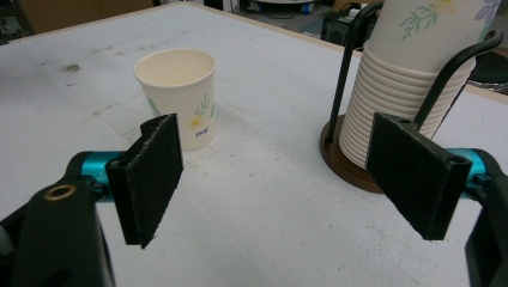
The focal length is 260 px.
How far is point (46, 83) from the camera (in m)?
0.361
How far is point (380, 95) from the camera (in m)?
0.189
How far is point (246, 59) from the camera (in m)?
0.424
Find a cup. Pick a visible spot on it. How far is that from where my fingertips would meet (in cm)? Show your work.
Where the fingertips would meet: pixel (274, 158), depth ≈ 11.2 cm
Cup: pixel (174, 73), depth ≈ 26.0 cm
Ahead = object depth - fingertip depth = 26.0 - 11.2 = 14.8 cm
Right of the fingertips ≈ -8.8 cm
Down from the fingertips ≈ -7.6 cm
Straight-line distance = sqrt(ahead^2 + right^2 + down^2) = sqrt(14.8^2 + (-8.8)^2 + (-7.6)^2) = 18.8 cm
